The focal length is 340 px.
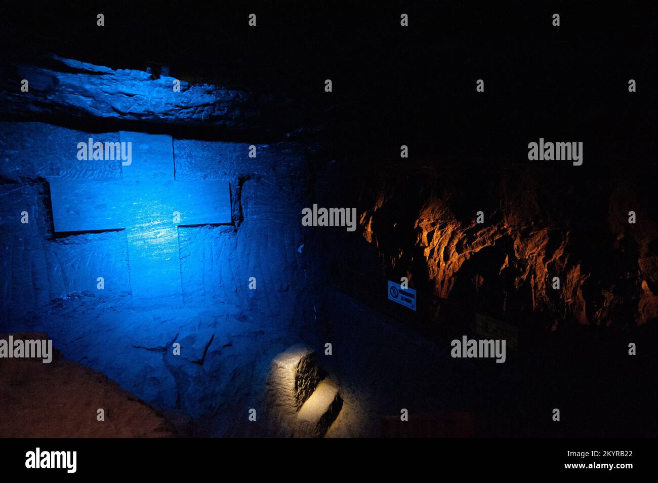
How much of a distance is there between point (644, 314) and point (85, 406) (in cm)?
363

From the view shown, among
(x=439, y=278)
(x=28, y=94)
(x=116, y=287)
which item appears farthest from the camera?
(x=116, y=287)

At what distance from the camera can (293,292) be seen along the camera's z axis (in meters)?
5.44

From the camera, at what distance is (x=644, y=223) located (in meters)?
2.08

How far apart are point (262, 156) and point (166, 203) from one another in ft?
5.11

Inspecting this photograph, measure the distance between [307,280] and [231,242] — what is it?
4.49 ft

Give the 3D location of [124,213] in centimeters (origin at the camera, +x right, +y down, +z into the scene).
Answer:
(-266, -37, 439)

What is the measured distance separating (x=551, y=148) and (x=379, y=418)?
3.33 metres

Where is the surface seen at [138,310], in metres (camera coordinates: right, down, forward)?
(-2.59, 0.93, 4.58)

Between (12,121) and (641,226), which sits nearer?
(641,226)

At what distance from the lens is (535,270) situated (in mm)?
2422

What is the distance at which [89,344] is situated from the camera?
407cm

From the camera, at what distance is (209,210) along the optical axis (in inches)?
192

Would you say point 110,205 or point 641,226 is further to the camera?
point 110,205

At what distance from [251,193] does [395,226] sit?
2.52m

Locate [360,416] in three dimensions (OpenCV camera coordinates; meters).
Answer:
(0.40, 2.21, 4.25)

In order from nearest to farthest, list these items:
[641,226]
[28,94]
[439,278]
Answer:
1. [641,226]
2. [439,278]
3. [28,94]

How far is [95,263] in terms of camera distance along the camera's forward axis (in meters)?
4.35

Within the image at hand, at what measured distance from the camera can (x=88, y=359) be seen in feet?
12.9

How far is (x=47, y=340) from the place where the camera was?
3.12 m

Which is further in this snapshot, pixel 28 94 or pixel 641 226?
pixel 28 94

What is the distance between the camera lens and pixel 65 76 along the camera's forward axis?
12.6ft

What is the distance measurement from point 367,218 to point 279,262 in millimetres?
1863
